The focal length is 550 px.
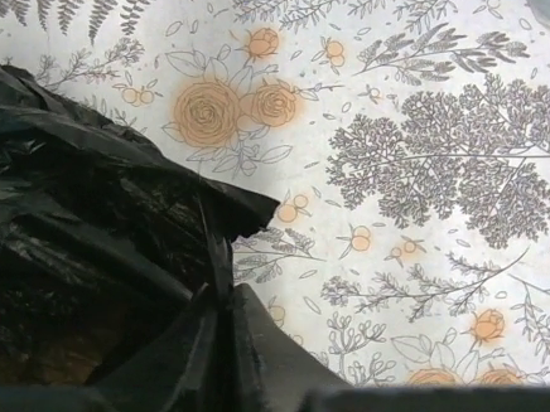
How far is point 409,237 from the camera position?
0.339 metres

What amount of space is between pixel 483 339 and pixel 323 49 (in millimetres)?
202

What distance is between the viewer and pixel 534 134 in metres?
0.354

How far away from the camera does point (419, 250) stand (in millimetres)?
338

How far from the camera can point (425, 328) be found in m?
0.334

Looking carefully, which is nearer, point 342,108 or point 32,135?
point 32,135

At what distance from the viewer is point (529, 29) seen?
1.185 ft

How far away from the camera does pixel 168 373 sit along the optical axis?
8.2 centimetres

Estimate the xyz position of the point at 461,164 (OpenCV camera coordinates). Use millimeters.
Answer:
(113, -25, 347)

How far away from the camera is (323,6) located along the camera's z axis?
34.8cm

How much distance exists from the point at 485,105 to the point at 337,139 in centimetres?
9.6

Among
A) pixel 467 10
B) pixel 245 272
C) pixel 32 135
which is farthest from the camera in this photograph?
pixel 467 10

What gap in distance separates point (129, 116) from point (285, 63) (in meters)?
0.101

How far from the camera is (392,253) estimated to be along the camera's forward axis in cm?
33.6

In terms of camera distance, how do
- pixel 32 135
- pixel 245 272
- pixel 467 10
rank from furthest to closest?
1. pixel 467 10
2. pixel 245 272
3. pixel 32 135

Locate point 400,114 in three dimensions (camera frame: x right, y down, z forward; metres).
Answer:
(0.076, -0.056, 0.346)

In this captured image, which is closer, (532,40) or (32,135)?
(32,135)

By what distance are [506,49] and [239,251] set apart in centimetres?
21.1

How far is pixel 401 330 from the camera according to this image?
1.089ft

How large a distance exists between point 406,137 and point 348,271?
90 mm

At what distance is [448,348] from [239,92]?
20.0cm

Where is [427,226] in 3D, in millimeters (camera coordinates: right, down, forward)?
(92, 13, 340)

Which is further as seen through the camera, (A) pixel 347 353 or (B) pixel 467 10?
(B) pixel 467 10
